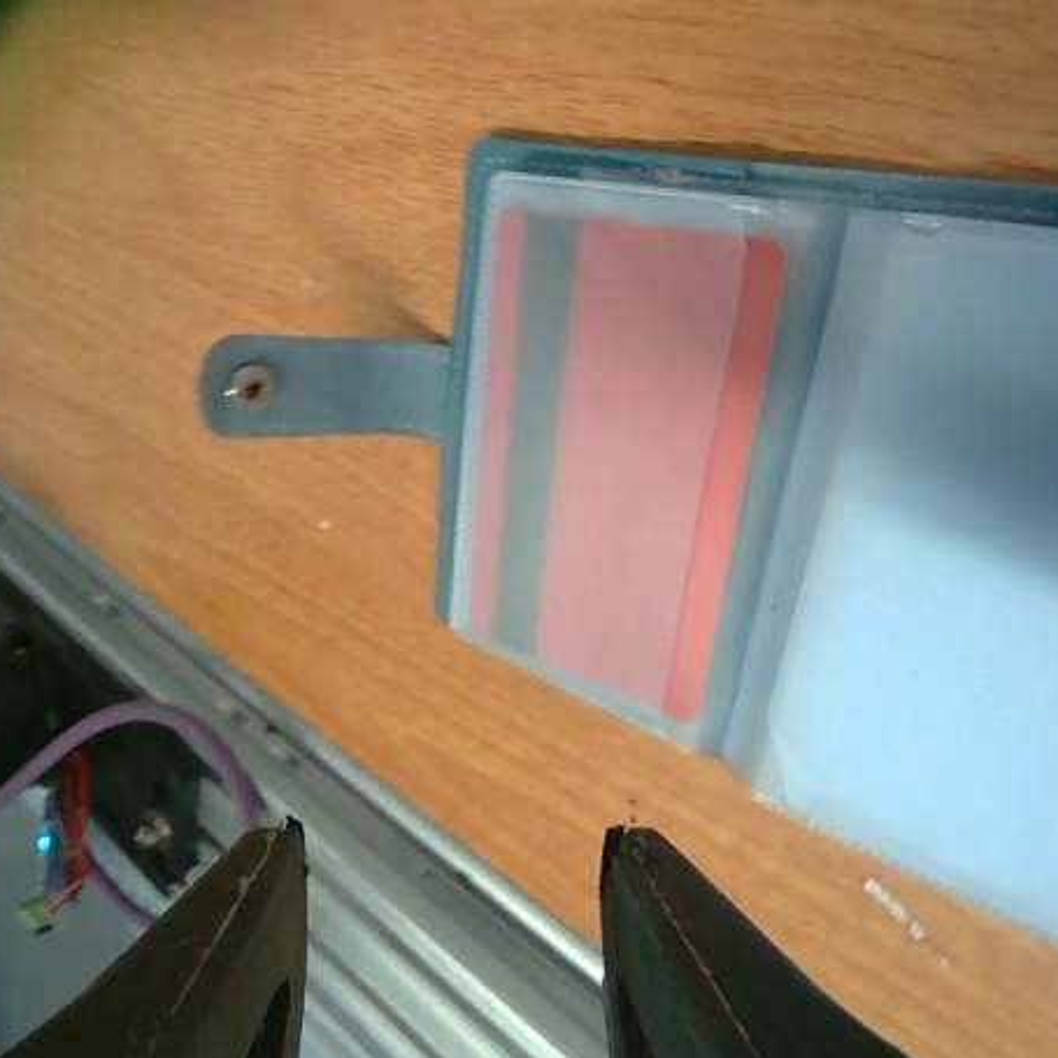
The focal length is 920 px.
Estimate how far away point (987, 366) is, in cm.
11.9
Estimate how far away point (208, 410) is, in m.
0.180
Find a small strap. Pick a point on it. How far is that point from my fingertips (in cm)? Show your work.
Where the fingertips would meet: pixel (452, 875), depth ≈ 9.5 cm
Small strap: pixel (263, 384), depth ≈ 18.4 cm
Forward = object depth - fingertip depth = 18.4 - 9.5 = 8.9 cm
Right of the fingertips ≈ -3.7 cm
Down from the fingertips ≈ -6.7 cm
Distance = sqrt(forward^2 + right^2 + down^2) = sqrt(8.9^2 + (-3.7)^2 + (-6.7)^2) = 11.7 cm
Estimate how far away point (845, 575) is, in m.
0.139
